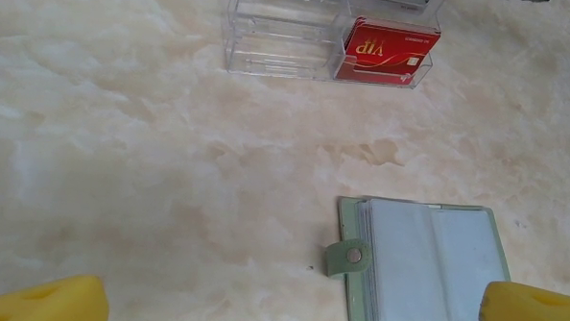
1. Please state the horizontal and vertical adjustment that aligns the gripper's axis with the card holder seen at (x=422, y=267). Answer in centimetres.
10 right and 13 down
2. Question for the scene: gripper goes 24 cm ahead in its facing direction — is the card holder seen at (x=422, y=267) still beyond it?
no
